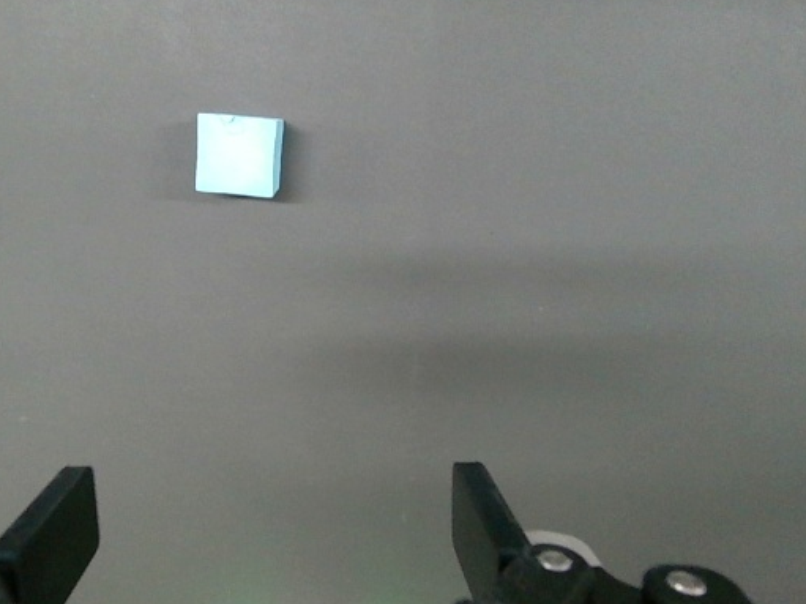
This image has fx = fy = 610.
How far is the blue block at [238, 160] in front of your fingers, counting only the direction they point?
12.8 in in the pointing direction.

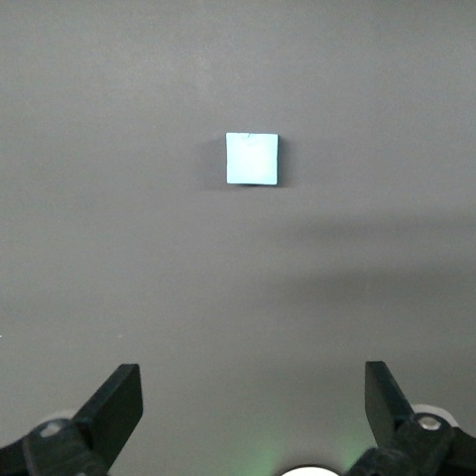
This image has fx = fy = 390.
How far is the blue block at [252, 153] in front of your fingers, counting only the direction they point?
12.4 in in the pointing direction.

